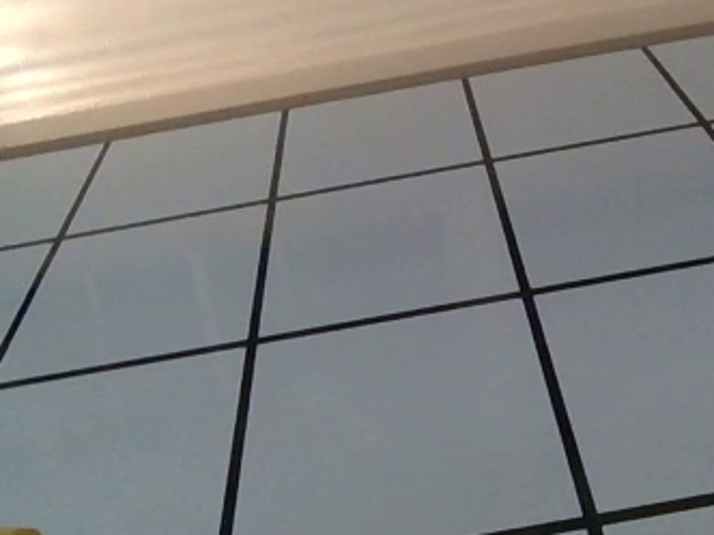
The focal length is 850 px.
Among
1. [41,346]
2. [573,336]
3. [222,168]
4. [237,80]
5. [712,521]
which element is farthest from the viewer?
[237,80]

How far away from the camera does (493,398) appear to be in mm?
264

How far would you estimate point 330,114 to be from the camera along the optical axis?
0.46 meters

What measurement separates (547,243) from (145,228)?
184 millimetres

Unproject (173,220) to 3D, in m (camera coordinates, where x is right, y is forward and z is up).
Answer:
(-0.083, 0.398, 0.022)

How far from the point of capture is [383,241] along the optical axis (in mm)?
348

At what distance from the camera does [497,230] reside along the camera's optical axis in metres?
0.34

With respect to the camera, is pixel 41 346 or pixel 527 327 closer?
pixel 527 327

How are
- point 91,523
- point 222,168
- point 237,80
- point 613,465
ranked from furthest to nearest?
1. point 237,80
2. point 222,168
3. point 91,523
4. point 613,465

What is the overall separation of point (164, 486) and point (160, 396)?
0.139 feet

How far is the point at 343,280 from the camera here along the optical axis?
1.090 ft

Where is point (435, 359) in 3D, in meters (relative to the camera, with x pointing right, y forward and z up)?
(0.027, 0.284, -0.031)

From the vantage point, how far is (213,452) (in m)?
0.27

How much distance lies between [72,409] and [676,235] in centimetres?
22.7

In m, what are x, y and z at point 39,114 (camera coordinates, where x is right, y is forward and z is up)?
(-0.181, 0.508, 0.088)

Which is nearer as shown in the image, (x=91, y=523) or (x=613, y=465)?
(x=613, y=465)

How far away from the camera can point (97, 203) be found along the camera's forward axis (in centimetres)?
42.6

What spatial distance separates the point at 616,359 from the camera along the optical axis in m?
0.27

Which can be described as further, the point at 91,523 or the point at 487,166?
the point at 487,166

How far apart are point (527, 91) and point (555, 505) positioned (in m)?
0.27

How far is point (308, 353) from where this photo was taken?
0.989 feet

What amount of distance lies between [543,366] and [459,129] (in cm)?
17.6

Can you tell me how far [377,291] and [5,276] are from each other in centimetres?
17.3
